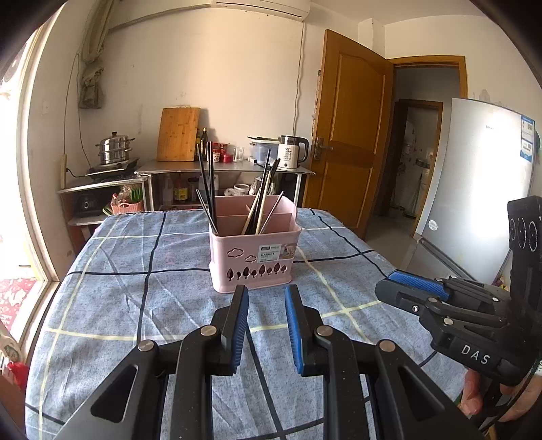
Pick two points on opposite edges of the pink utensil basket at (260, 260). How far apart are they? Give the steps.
True size: about 14.3 cm
Opposite edges: (210, 244), (296, 244)
Size in the image = 296 - 210 = 86 px
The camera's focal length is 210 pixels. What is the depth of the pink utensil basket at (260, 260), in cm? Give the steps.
Distance = focal length * true size / size in the image = 210 * 14.3 / 86 = 34.9 cm
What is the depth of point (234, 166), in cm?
135.8
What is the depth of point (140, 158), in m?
1.368
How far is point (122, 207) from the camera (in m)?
1.096
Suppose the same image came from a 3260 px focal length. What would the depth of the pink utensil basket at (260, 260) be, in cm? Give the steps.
Distance = focal length * true size / size in the image = 3260 * 14.3 / 86 = 542.1 cm
